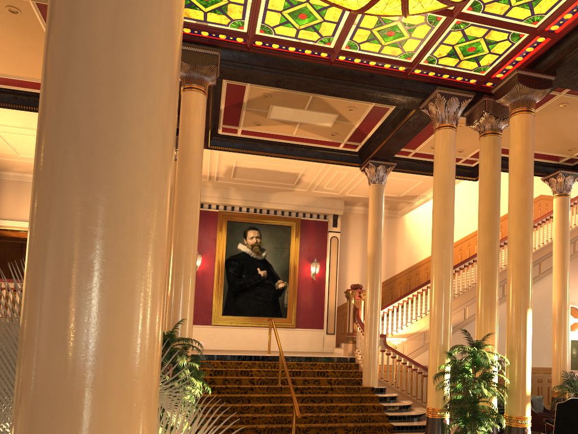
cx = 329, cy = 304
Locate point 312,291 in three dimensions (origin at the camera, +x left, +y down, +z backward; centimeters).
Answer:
(47, -42, -1546)

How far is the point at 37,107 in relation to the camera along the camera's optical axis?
8.91 m

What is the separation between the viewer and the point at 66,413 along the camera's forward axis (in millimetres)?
1159

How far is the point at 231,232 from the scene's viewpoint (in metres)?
14.9

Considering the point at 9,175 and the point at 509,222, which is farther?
the point at 9,175

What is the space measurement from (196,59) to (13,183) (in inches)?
388

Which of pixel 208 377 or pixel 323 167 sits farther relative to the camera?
pixel 323 167

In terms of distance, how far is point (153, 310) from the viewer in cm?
131

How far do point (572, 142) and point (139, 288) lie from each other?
11.1 meters

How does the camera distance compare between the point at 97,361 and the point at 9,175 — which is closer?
the point at 97,361

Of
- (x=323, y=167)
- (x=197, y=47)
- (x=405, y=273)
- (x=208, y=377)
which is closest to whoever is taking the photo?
(x=197, y=47)

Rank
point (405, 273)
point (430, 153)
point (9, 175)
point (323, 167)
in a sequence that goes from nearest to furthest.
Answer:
point (430, 153) → point (323, 167) → point (9, 175) → point (405, 273)

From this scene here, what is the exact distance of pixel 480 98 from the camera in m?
7.96

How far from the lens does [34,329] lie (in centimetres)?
119

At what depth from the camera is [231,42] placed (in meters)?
7.12

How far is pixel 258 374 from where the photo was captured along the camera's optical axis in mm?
10519

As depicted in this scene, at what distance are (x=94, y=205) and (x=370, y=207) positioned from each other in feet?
32.9

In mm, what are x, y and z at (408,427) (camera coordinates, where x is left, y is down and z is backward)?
(-1589, 2366, -9455)

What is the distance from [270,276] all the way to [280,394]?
5830 mm

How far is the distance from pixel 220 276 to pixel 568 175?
31.4 ft

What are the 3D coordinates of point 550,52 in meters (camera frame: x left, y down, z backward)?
(-3.16, -3.63, -7.08)

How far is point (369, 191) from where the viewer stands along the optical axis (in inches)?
433

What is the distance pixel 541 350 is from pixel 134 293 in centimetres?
1370
